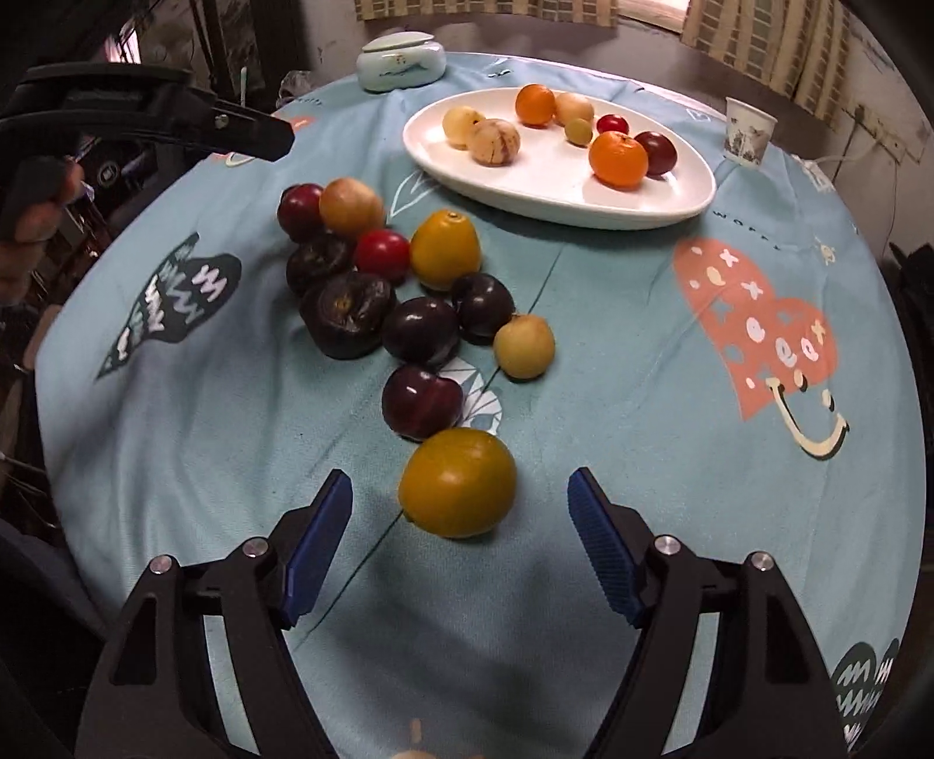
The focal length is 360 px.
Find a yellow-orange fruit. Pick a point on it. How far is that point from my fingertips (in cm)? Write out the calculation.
Where the fingertips would meet: at (465, 480), depth ≈ 12.9 cm
Yellow-orange fruit: at (459, 491), depth ≈ 10.6 cm
Forward = object depth - fingertip depth = 10.6 - 12.9 = -2.3 cm
Right of the fingertips ≈ -0.2 cm
Down from the fingertips ≈ -0.3 cm
Distance = √(forward² + right² + down²) = √((-2.3)² + (-0.2)² + (-0.3)²) = 2.3 cm
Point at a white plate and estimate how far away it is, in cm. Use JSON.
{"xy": [555, 205], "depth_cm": 16.8}
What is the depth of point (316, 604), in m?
0.11
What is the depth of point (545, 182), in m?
0.23
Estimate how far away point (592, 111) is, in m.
0.26
